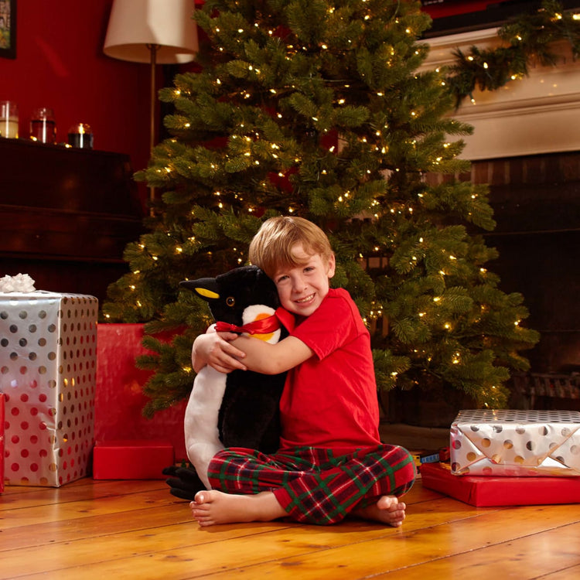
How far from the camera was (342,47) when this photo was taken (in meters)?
2.37

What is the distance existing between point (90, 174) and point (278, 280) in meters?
1.91

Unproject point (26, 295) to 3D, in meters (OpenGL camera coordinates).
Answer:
(-0.68, -0.01, -2.19)

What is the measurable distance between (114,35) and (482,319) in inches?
82.1

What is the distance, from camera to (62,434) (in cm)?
216

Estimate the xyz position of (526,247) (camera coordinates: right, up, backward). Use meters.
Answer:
(0.86, 0.16, -3.08)

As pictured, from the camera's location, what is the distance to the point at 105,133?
415 centimetres

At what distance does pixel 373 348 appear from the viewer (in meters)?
2.43

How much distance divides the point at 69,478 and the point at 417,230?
1148 millimetres

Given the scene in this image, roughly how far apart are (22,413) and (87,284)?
5.09ft

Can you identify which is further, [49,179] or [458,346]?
[49,179]

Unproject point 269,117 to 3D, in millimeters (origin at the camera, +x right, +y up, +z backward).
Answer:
(-57, 478, -2336)

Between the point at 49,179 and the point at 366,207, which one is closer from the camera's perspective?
the point at 366,207

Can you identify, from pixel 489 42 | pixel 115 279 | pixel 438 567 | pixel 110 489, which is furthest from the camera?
pixel 115 279

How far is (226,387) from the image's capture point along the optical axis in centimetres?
192

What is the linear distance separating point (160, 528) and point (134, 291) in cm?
96

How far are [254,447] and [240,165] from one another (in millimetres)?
766

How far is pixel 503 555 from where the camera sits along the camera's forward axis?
1520 millimetres

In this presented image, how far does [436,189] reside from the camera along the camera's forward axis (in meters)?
2.40

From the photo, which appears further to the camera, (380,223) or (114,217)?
(114,217)

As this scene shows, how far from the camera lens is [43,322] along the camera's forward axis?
2.16 meters

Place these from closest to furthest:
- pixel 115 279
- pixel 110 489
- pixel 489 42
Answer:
pixel 110 489 → pixel 489 42 → pixel 115 279

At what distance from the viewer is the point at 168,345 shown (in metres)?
2.33
